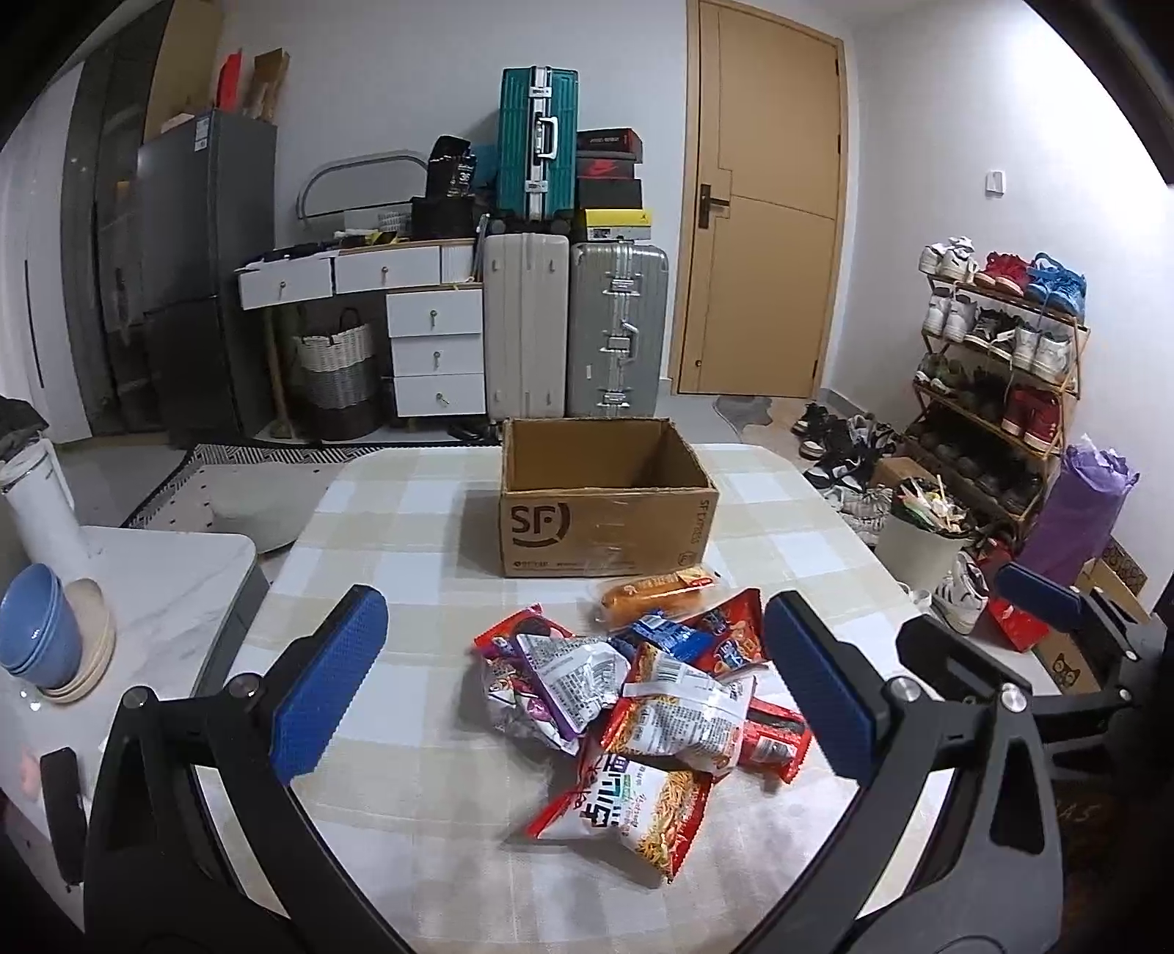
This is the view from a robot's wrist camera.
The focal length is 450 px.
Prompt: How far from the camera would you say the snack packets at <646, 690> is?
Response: approximately 26.5 centimetres

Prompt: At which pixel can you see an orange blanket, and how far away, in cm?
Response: not in view

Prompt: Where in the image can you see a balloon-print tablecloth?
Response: not visible

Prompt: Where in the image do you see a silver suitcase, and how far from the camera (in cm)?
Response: <618, 331>, 158.2 centimetres

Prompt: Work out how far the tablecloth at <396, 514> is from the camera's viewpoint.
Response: approximately 52.4 centimetres

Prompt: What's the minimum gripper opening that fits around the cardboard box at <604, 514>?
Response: approximately 20.0 centimetres

